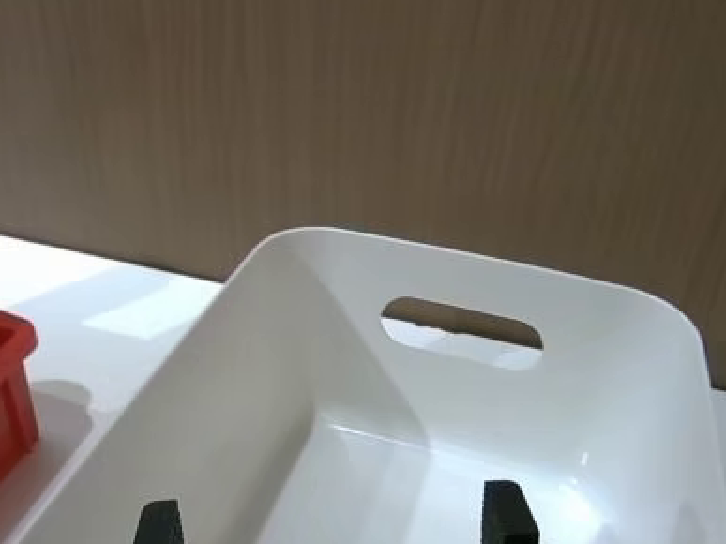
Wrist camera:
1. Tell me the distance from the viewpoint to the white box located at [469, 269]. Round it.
34 centimetres, roughly.
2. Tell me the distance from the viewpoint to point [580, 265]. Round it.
44 centimetres, roughly.
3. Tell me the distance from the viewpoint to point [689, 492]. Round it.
27 centimetres, roughly.
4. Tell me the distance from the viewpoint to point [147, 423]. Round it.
26 centimetres, roughly.
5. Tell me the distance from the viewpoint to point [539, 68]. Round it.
38 centimetres, roughly.
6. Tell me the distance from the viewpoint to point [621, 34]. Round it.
36 centimetres, roughly.
